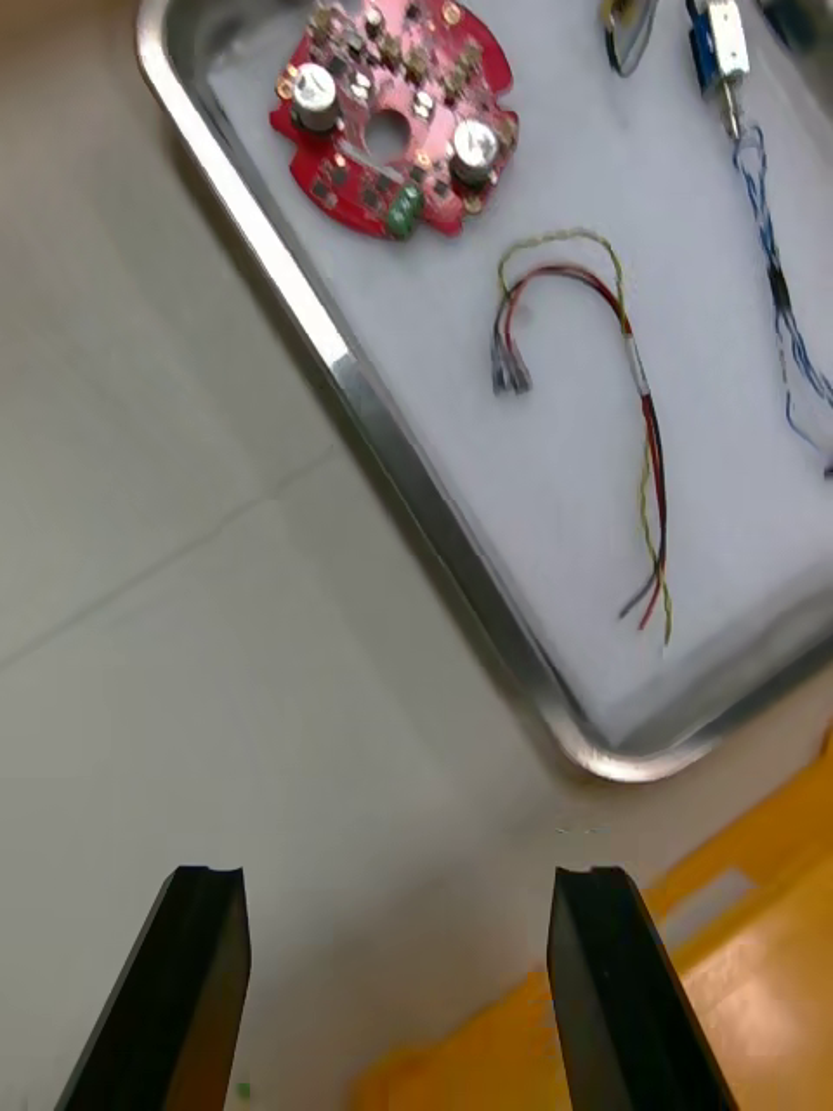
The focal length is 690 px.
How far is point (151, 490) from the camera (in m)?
0.265
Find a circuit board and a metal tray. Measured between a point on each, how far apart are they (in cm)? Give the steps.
Circuit board: at (443, 78), depth ≈ 27.2 cm
Metal tray: at (177, 52), depth ≈ 26.1 cm
Gap in the image plane ≈ 10.3 cm
Depth gap = 27.2 - 26.1 = 1.1 cm
Straight-line distance = √(gap in the image plane² + depth gap²) = √(10.3² + 1.1²) = 10.4 cm
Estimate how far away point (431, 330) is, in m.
0.278
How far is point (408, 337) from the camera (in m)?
0.277
